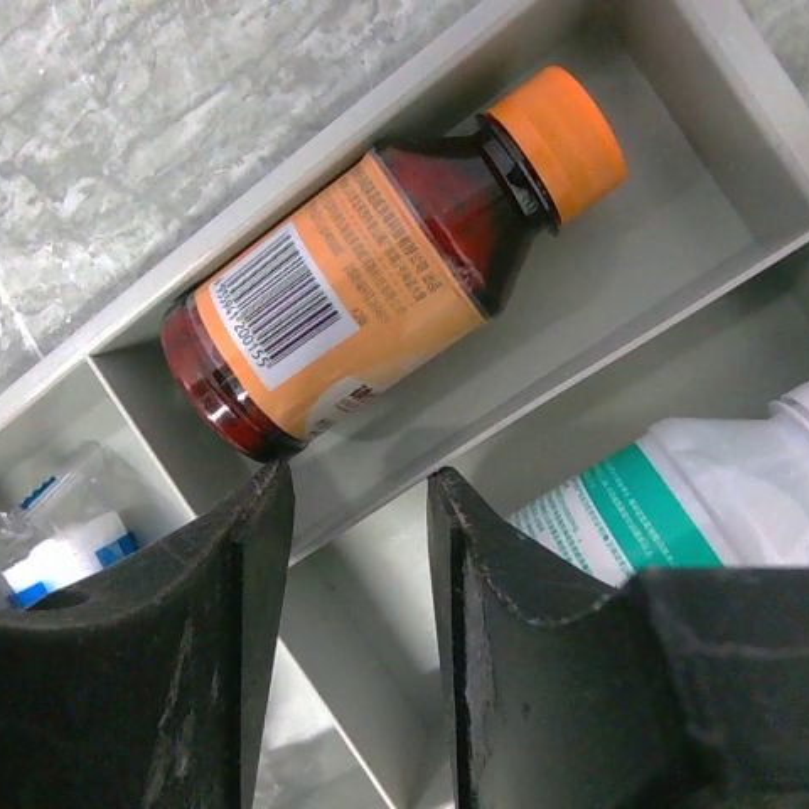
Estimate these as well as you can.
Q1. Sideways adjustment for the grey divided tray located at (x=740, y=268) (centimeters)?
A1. 7.6 cm to the right

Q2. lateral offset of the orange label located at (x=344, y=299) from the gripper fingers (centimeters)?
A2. 0.5 cm to the left

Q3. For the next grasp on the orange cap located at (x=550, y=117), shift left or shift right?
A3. right

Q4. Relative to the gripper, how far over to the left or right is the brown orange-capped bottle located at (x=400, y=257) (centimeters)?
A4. 0.6 cm to the right

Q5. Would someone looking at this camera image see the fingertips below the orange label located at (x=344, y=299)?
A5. yes

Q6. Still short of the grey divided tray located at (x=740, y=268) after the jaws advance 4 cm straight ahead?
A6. no

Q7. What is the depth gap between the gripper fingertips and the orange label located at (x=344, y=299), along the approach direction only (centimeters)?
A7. 1.4 cm

